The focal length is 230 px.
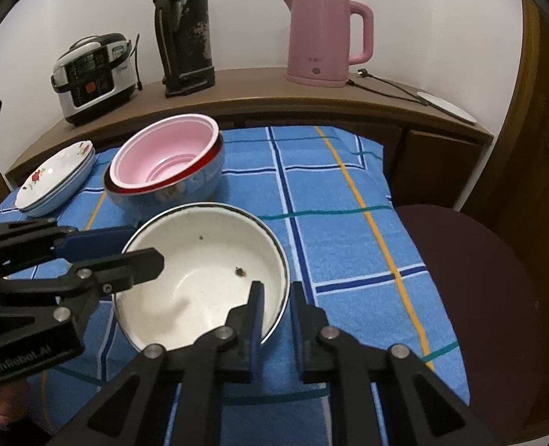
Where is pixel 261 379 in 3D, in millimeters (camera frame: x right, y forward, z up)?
(-8, 120, -98)

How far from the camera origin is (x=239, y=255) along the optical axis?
163mm

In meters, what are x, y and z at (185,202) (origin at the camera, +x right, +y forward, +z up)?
(-0.074, 0.180, 0.018)

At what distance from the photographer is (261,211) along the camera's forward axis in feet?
0.739

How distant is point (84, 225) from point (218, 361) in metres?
0.262

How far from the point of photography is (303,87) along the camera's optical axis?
0.415m

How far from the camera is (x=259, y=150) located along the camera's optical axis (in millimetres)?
304

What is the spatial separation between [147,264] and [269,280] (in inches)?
3.01

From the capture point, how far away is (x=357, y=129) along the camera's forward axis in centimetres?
41.0

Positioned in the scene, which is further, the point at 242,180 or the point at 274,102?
the point at 274,102

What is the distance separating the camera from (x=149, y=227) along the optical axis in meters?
0.139

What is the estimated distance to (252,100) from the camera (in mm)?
353

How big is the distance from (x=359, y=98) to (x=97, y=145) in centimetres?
53.5

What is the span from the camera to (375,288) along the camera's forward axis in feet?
0.549

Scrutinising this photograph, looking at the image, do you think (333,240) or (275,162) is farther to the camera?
(275,162)

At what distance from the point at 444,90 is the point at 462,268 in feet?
2.199

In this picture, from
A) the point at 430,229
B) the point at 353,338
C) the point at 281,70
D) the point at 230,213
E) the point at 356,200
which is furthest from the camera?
the point at 281,70

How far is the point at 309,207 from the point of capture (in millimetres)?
230

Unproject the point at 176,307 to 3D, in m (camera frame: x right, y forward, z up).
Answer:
(-0.071, 0.147, -0.061)

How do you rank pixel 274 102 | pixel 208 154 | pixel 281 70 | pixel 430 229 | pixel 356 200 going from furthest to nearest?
pixel 281 70, pixel 430 229, pixel 274 102, pixel 356 200, pixel 208 154

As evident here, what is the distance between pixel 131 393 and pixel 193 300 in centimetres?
10.8

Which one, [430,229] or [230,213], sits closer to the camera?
[230,213]

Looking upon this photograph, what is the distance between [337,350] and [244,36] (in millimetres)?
795
